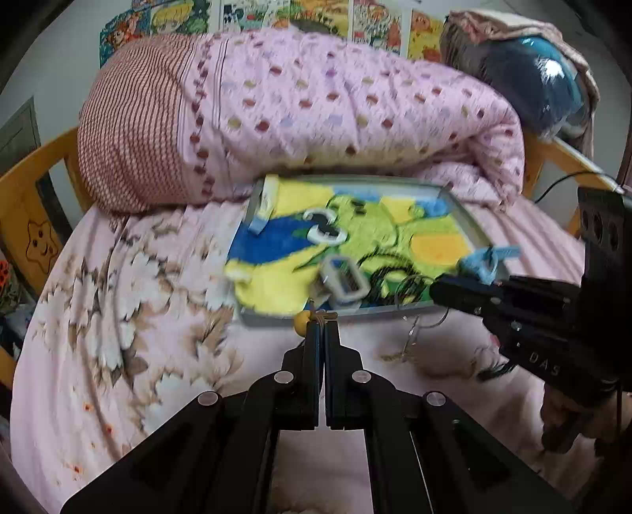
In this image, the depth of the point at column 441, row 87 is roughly 0.290 meters.
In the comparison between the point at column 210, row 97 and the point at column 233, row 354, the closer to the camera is the point at column 233, row 354.
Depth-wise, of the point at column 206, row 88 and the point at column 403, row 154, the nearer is the point at column 206, row 88.
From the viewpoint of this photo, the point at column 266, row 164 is 0.333 meters away.
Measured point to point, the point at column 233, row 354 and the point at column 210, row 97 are 0.338 meters apart.
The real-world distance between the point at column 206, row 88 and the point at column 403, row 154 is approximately 0.331 meters.
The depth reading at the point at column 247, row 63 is 0.275 meters.
